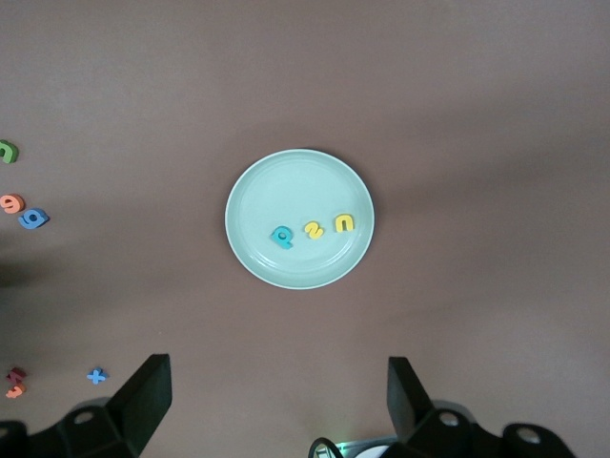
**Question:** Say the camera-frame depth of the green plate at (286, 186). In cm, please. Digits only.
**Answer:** 49.6

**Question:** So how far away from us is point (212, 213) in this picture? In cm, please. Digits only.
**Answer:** 51.3

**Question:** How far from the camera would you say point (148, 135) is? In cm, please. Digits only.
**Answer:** 47.4

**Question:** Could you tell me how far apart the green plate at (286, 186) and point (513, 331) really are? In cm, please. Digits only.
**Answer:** 43.2

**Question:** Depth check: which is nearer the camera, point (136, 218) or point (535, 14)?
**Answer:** point (535, 14)

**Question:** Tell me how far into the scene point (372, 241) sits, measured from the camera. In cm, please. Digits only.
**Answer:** 53.0

